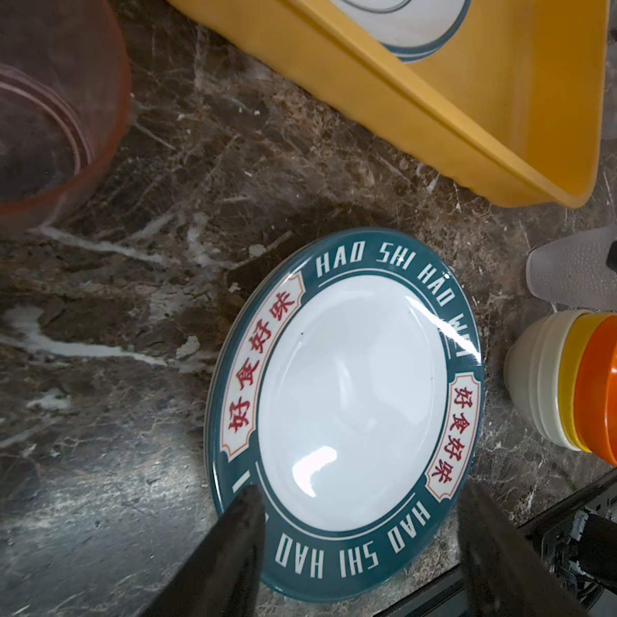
Suppose a fan blew on the greyish cup at (x=576, y=277) from the side that faces the centre of the picture. Which way would it get pushed, left or right? Right.
Which of the gripper's sides, right or left, faces the greyish cup at (x=576, y=277) from the wrist camera's view? Right.
